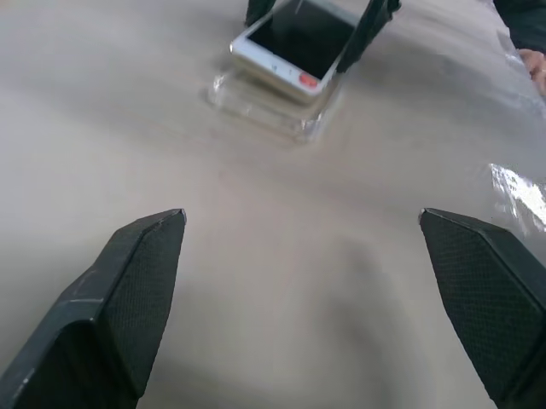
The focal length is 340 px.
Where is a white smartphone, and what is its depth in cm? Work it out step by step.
Pixel: (293, 48)
Edge pixels: (258, 21), (337, 63)
Size in the image = sqrt((337 - 258)**2 + (63 - 21)**2) = 89 px
Real size ~ 5.4 cm
Distance = focal length * real size / size in the image = 340 * 5.4 / 89 = 20.6 cm
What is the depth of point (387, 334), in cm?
10.1
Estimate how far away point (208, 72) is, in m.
0.181
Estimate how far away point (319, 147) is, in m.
0.159
